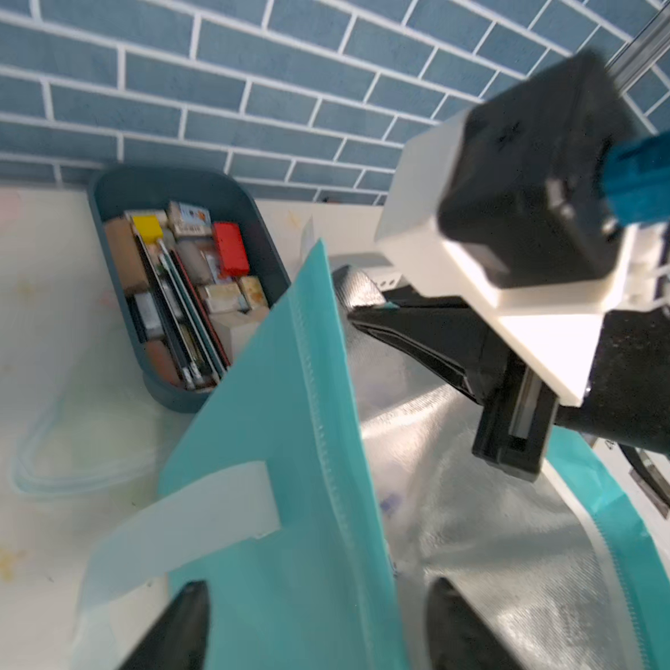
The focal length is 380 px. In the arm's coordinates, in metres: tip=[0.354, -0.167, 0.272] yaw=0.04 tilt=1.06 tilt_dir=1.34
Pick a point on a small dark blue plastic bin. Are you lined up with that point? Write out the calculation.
Small dark blue plastic bin: at (124, 188)
Spot straight below the gripper: (172, 603)
Gap right in the picture ≈ -0.115 m
Gap up in the picture ≈ 0.341 m
Picture right, in the arm's axes = (cos(yaw), sin(yaw)) = (cos(0.04), sin(0.04)) = (0.999, 0.040)
Picture up, in the arm's axes = (-sin(yaw), cos(yaw)) = (-0.040, 0.999)
Move = gap right × picture right + gap up × picture up = -0.115 × (0.999, 0.040) + 0.341 × (-0.040, 0.999) = (-0.129, 0.336) m
New position = tip + move = (0.354, -0.167) + (-0.129, 0.336) = (0.225, 0.169) m
Distance to move = √((-0.129)² + 0.336²) = 0.360 m
Lined up (within 0.02 m)? 0.360 ≥ 0.02, so no
